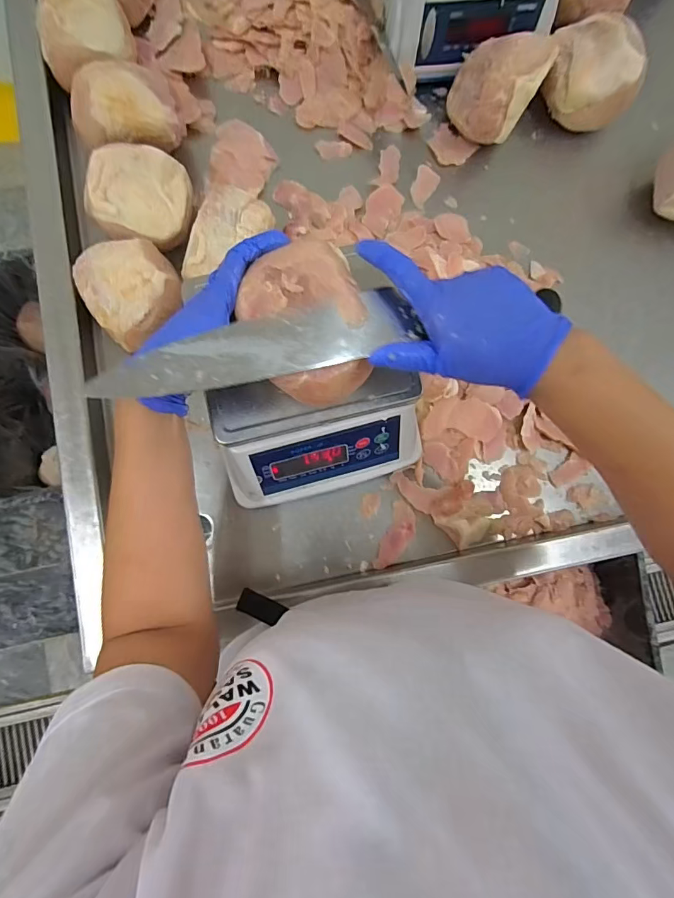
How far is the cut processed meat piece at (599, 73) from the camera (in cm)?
64.4
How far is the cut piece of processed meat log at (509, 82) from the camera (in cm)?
61.4
